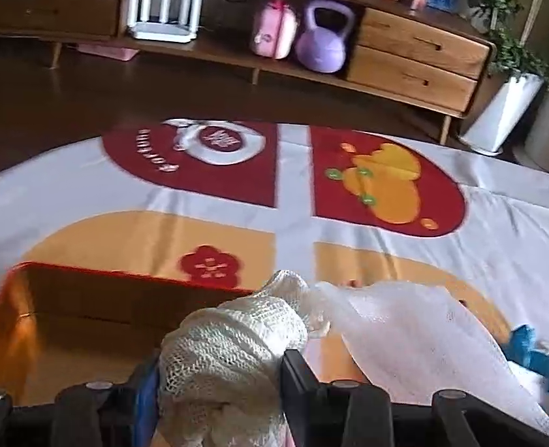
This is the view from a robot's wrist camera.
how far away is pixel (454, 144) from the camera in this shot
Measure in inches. I'd estimate 75.2 inches.
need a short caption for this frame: Gripper holding crumpled white fabric
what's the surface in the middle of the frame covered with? a printed cloth
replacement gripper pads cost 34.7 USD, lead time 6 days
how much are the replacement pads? 34.7 USD
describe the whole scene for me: A dark gripper at the bottom edge is at a crumpled white textured fabric, next to an orange-brown bin and some sheer white material. Below them is a cloth printed with red, white and tan patterns. Wooden furniture with drawers, a purple kettlebell and a plant in a white pot are in the background.
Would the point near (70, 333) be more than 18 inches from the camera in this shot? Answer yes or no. No
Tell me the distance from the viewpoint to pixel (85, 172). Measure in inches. Approximately 19.1 inches.
